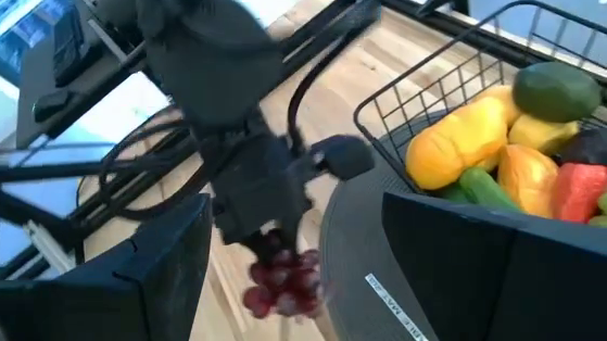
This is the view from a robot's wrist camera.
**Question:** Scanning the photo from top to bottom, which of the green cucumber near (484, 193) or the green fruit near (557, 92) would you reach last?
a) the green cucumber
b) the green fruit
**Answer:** a) the green cucumber

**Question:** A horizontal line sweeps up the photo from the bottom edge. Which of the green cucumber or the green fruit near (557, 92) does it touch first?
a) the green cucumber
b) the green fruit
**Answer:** a) the green cucumber

